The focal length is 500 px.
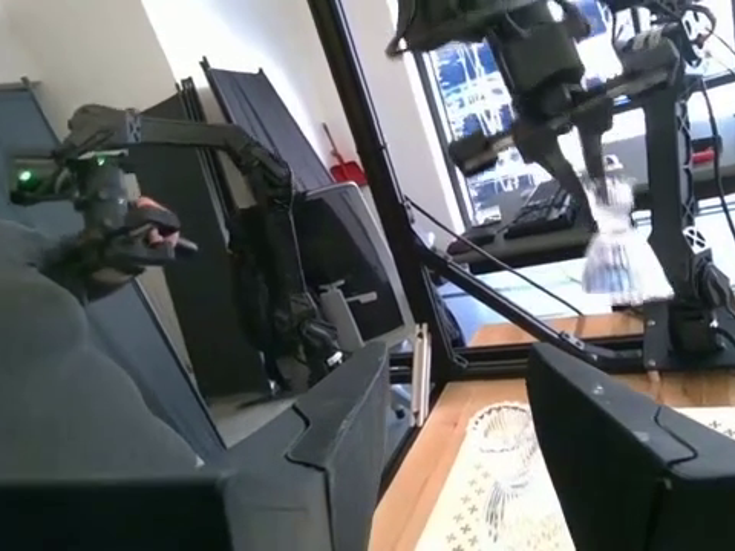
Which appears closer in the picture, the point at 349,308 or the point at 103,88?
the point at 349,308

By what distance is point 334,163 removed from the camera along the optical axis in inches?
154.77

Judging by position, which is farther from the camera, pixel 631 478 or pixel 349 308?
pixel 349 308

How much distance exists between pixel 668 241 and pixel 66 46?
3288 millimetres

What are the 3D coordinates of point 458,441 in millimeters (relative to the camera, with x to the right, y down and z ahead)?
(122, 220, 645)

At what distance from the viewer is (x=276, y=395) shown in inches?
113.43

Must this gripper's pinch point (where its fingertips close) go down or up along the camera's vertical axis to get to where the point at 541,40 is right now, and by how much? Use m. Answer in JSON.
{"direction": "up", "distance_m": 0.196}

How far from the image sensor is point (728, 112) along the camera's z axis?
125.6cm

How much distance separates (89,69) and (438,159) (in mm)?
2220

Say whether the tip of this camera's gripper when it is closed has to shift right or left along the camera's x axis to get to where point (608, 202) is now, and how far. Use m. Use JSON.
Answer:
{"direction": "right", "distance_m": 0.165}

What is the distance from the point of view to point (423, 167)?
3.681 metres

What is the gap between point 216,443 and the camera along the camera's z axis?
2337 mm

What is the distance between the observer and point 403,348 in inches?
36.24

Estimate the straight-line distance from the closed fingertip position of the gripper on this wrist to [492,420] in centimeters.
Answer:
33.4

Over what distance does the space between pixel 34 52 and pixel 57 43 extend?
0.170m

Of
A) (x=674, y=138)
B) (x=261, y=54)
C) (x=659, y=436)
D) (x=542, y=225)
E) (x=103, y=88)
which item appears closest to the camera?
(x=659, y=436)

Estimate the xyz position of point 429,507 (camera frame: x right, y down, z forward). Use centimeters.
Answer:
(7.1, 26.4, 55.7)

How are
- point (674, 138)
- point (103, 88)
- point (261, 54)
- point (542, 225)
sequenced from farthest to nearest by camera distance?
point (261, 54) → point (103, 88) → point (542, 225) → point (674, 138)

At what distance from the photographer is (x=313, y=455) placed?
0.200 feet

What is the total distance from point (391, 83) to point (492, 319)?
301.5cm

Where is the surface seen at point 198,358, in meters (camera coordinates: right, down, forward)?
(-0.976, 0.488, 3.008)

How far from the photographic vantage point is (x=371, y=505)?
0.281ft

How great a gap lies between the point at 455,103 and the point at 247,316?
2.477m

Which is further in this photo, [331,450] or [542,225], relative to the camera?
[542,225]

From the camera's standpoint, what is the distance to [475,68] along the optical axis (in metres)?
3.435

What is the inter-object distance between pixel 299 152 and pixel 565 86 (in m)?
3.065

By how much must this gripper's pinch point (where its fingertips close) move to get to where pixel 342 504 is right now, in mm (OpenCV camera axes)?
(-25, 11, -43)
